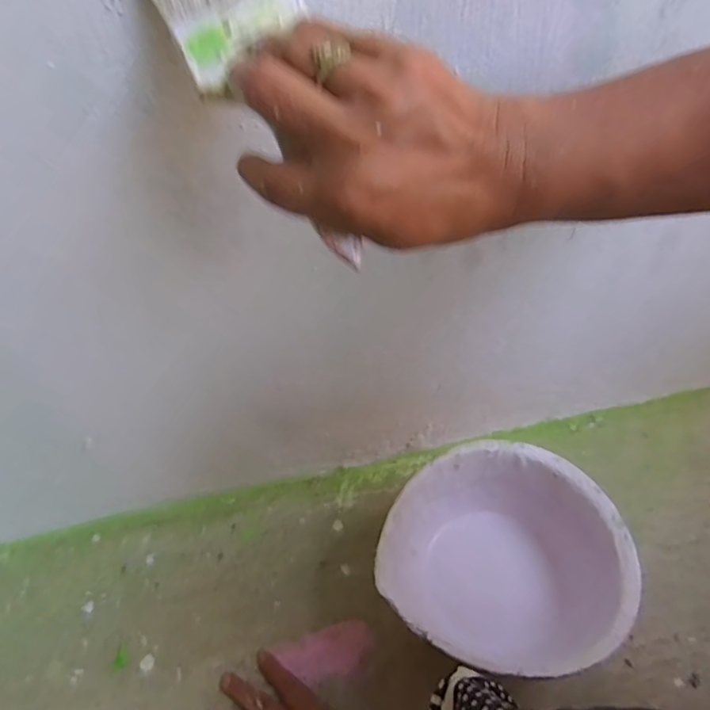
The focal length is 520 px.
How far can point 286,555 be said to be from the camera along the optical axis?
2.052ft

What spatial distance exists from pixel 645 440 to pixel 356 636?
1.548ft

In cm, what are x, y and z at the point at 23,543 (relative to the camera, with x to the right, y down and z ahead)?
(-40.4, 23.0, 62.9)

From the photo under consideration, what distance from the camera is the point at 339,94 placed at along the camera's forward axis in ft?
0.692

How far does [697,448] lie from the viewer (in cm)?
71.1

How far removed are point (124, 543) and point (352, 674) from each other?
0.312m

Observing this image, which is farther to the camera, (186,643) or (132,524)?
(132,524)

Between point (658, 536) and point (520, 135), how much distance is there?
1.972 ft

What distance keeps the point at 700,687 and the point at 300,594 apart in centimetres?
42.7

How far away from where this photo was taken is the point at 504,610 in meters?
0.553

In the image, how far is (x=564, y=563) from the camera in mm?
578

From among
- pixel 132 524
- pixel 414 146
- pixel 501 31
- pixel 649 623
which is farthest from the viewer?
pixel 132 524

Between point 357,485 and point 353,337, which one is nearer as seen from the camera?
point 353,337

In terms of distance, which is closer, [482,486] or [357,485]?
[482,486]

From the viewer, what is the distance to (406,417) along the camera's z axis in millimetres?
648

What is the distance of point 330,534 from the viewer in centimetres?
64.0

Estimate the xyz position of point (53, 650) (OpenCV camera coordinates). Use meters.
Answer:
(-0.328, 0.321, 0.562)

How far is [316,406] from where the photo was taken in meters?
0.589

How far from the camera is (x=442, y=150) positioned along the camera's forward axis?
22.3cm

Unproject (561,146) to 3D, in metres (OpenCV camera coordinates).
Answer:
(0.090, -0.091, 0.226)

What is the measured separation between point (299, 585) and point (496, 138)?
538 mm

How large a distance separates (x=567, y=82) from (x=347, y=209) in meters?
0.234

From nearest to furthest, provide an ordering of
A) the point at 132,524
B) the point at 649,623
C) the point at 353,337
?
the point at 353,337, the point at 649,623, the point at 132,524
